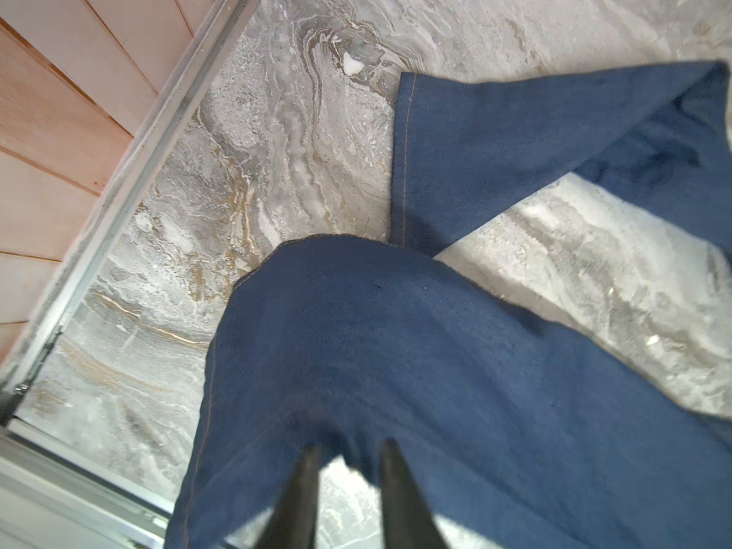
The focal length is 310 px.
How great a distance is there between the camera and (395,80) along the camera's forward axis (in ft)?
0.989

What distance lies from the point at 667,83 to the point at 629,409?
26.2cm

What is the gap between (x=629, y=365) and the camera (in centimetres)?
31.3

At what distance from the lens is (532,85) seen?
0.298m

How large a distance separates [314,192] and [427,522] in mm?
257

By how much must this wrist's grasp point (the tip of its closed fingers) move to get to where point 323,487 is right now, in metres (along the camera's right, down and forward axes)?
(-0.031, 0.120, 0.170)

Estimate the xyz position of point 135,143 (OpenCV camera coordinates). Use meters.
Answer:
(-0.240, -0.126, 0.308)

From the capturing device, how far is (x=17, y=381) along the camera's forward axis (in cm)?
27.8

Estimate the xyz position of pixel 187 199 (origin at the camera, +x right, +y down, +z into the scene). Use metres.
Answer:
(-0.160, -0.062, 0.267)

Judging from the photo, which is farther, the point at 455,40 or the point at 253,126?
the point at 455,40

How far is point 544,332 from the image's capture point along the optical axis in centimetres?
28.2

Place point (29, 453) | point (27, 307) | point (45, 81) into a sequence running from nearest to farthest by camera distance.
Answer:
point (45, 81), point (29, 453), point (27, 307)

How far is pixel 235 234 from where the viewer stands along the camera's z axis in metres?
0.270

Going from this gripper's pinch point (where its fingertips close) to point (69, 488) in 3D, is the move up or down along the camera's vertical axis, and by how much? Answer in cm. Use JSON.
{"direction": "down", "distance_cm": 11.2}

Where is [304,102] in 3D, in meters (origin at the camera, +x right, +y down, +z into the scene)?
(-0.058, -0.149, 0.288)

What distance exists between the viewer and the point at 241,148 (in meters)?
0.277

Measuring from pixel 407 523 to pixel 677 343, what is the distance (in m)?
0.396

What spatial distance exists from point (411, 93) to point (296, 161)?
0.127 m

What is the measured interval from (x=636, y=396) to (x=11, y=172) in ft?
1.797

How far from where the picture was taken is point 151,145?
1.022ft

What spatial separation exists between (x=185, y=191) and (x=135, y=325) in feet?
0.387

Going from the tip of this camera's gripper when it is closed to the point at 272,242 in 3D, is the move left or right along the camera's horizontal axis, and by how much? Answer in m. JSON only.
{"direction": "left", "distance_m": 0.079}

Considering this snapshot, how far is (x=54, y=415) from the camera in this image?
240mm

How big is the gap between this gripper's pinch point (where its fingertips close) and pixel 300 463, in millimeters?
17

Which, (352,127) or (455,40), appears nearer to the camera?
(352,127)

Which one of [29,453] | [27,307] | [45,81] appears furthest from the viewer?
[27,307]

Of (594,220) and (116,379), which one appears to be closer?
(116,379)
